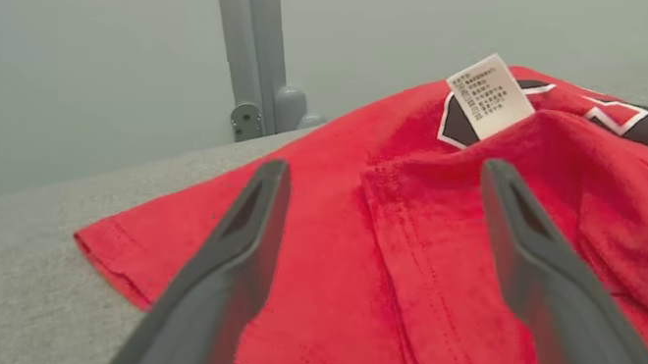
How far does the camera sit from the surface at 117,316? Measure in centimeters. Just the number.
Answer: 18.7
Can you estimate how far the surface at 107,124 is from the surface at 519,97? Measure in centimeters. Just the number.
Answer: 44.7
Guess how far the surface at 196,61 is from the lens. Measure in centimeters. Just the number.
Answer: 51.1
